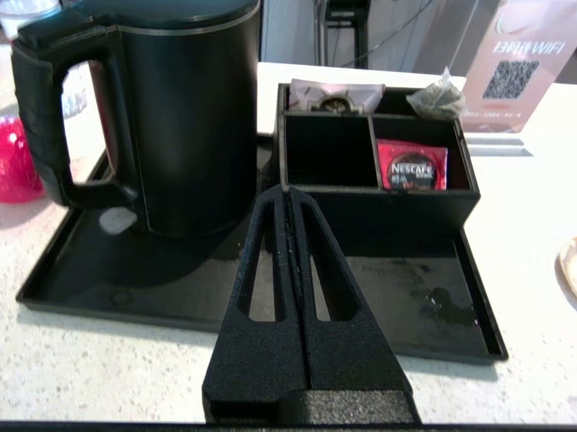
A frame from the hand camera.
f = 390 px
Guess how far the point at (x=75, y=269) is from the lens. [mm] Around 306 millimetres.
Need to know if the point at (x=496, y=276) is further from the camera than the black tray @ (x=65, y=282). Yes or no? Yes.
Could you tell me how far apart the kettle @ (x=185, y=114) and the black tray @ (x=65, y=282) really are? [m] Around 0.167 metres.
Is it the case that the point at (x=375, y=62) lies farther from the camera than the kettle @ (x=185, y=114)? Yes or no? Yes.
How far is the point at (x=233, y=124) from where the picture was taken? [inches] Around 11.3 inches.
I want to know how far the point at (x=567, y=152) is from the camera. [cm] Around 49.8 centimetres.
